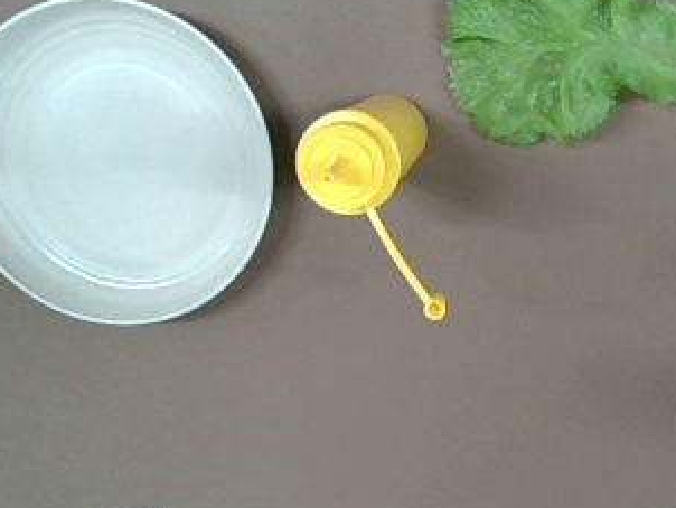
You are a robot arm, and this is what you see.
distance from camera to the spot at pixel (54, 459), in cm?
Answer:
63.1 centimeters.
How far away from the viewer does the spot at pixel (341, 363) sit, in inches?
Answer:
The camera is 22.5 inches from the spot at pixel (341, 363).
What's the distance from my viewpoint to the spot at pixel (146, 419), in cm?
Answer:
60.9 centimeters, roughly.
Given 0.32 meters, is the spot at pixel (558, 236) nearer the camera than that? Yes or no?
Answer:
no
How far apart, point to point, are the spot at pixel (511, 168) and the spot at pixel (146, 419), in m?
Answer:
Estimated: 0.296 meters.
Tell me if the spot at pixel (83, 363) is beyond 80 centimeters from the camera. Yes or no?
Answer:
no
